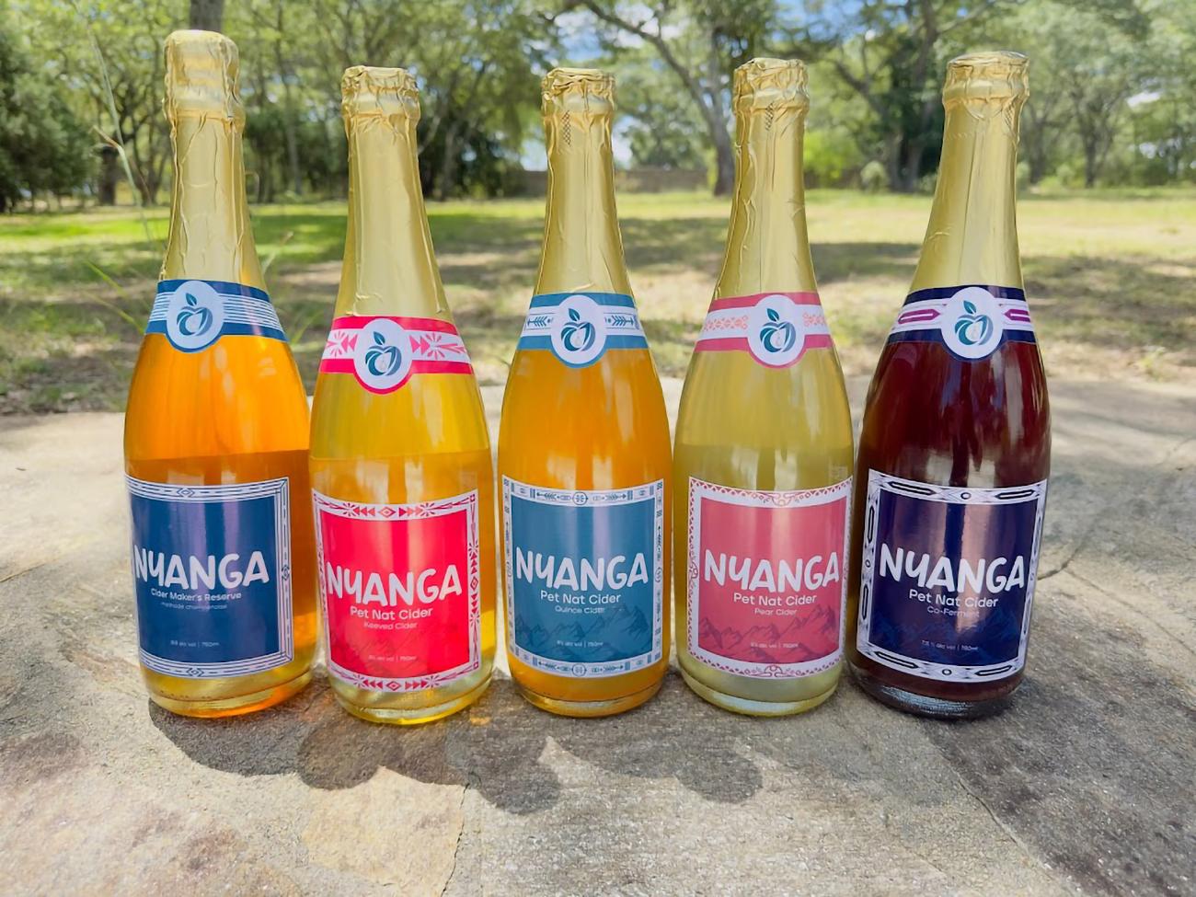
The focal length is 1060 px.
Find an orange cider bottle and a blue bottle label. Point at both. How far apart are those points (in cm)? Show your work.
Orange cider bottle: pixel (215, 433), depth ~ 49.3 cm
Blue bottle label: pixel (948, 578), depth ~ 46.3 cm
Difference in the image plane ~ 33.8 cm
Depth difference = 49.3 - 46.3 = 3.0 cm
Total distance = sqrt(difference in the image plane**2 + depth difference**2) = sqrt(33.8**2 + 3.0**2) = 33.9 cm
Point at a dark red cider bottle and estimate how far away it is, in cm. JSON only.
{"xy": [957, 435], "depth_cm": 47.9}
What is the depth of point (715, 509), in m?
0.47
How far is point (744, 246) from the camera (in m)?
0.50
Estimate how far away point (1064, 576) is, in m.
0.62
